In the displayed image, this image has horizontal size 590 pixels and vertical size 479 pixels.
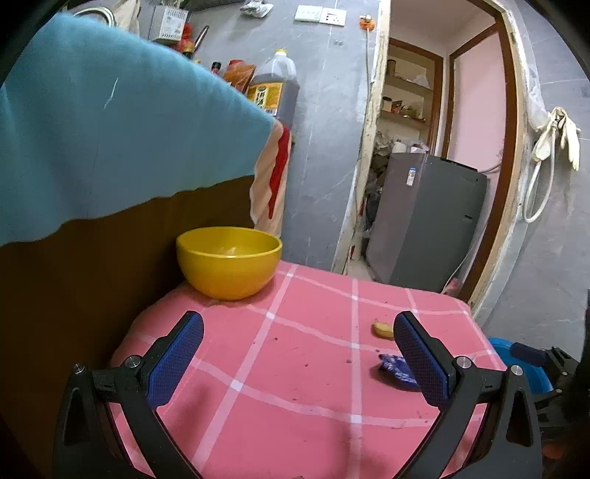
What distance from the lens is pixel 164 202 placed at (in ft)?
0.576

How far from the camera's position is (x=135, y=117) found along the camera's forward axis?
0.279 feet

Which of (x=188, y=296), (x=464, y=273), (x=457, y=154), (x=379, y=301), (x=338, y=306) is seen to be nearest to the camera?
(x=188, y=296)

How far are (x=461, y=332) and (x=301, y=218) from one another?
1.905ft

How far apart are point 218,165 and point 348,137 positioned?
519 millimetres

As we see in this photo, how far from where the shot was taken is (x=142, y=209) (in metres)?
0.145

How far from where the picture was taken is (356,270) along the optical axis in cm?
154.1

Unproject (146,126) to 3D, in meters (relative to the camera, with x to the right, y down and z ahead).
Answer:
(-0.090, -0.073, 0.099)

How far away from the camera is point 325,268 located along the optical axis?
80.2 cm

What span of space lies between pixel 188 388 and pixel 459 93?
87.33 inches

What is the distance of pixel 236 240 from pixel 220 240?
0.026 metres

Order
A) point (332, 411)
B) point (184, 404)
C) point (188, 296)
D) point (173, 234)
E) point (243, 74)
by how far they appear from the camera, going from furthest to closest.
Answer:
point (243, 74), point (188, 296), point (173, 234), point (332, 411), point (184, 404)

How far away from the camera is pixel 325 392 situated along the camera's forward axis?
0.172 metres

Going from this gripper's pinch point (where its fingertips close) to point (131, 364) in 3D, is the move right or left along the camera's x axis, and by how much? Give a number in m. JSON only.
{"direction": "left", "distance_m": 0.062}

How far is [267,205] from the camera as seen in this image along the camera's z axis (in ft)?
1.653

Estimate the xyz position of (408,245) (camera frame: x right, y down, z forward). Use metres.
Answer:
(0.593, -0.016, 1.102)

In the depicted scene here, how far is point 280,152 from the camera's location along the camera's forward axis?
462 mm

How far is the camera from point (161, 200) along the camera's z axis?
170mm

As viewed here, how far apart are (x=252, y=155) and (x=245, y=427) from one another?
359mm

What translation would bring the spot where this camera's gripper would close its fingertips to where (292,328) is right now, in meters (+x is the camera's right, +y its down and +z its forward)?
(-0.004, 0.056, 0.115)

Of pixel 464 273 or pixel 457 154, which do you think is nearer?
pixel 464 273

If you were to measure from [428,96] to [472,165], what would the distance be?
0.941 m

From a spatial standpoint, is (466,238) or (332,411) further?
(466,238)

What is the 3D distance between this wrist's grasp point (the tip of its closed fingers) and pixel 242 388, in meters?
0.098

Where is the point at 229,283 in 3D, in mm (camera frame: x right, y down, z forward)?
(-72, 38, 236)

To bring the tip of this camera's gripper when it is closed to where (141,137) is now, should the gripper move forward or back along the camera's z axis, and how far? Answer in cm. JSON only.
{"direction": "back", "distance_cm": 3.0}

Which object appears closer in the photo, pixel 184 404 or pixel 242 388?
pixel 184 404
